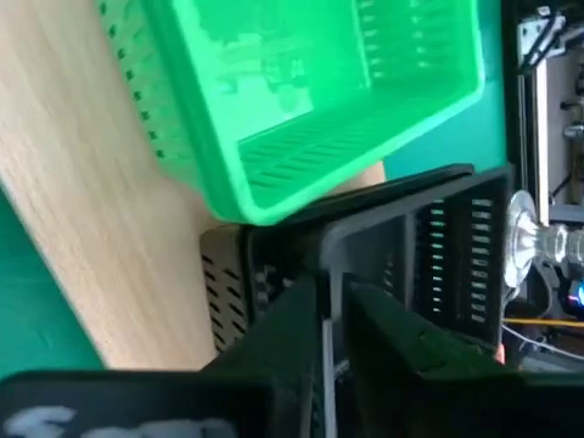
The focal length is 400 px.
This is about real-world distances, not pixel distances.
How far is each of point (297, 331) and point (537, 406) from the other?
0.135ft

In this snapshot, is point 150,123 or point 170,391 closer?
point 170,391

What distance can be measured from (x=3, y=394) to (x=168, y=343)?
0.459 ft

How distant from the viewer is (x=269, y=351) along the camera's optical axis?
0.063m

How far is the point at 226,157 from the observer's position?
0.319 feet

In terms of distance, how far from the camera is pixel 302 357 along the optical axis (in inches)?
2.45

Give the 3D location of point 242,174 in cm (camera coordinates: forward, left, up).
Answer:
(10.1, 1.3, 1.1)

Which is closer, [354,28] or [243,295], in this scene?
[243,295]

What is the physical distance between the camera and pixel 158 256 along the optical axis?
16.1cm

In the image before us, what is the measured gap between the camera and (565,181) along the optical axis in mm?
3903

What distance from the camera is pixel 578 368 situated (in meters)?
2.738

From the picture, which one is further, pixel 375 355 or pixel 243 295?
pixel 243 295

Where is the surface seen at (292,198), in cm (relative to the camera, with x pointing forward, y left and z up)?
(11.7, 0.0, 0.6)

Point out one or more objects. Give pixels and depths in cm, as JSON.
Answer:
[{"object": "top black basket", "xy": [432, 263], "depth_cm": 23.8}, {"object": "shelf plank", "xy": [57, 158], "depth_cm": 13.3}]

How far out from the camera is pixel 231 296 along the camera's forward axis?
15.4 centimetres

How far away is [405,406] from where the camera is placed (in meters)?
0.063

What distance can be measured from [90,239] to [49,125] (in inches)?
1.62

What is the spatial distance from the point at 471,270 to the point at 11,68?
22.8 cm
